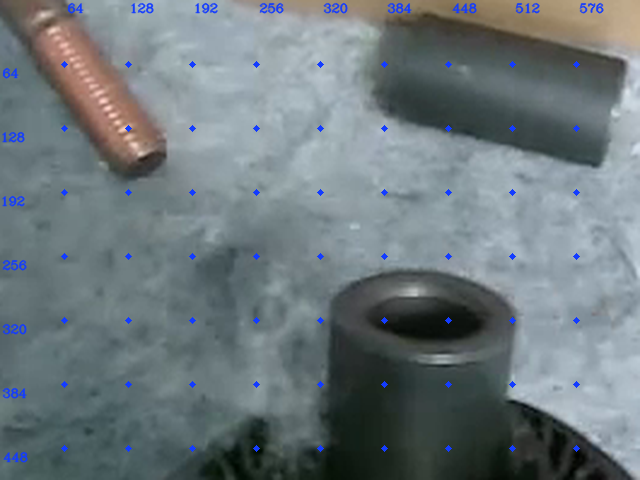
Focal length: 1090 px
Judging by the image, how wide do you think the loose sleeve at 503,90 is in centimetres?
1.7 cm
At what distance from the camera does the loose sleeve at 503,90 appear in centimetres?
16.6 cm
